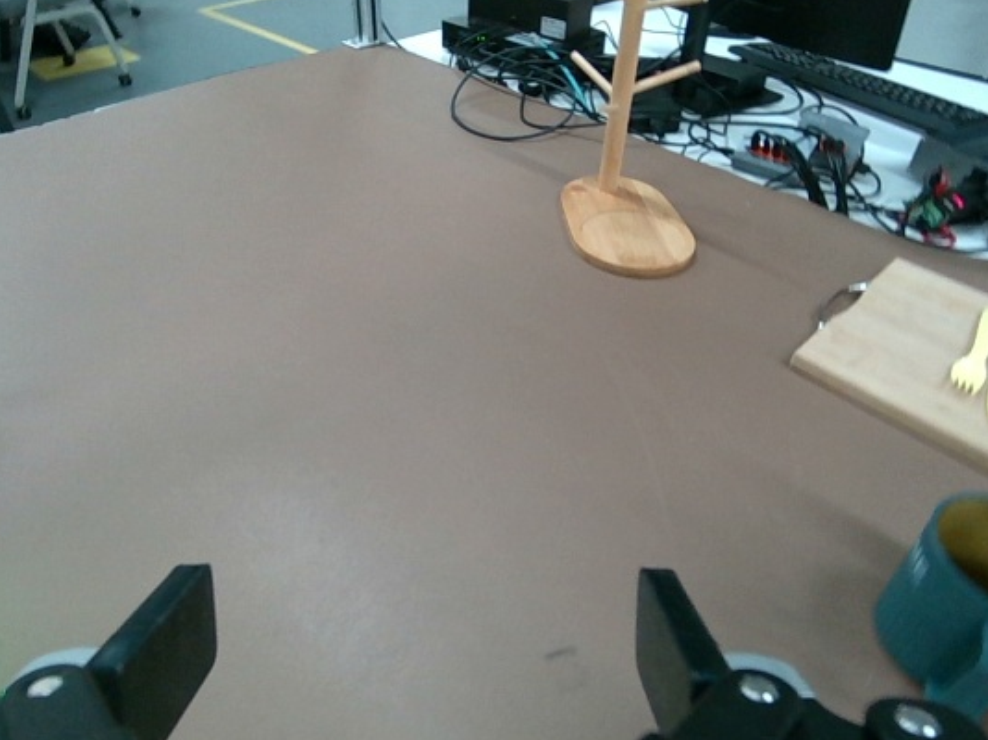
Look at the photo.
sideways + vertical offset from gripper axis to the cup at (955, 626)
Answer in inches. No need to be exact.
11 inches to the right / 5 inches down
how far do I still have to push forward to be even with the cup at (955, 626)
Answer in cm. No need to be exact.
22 centimetres
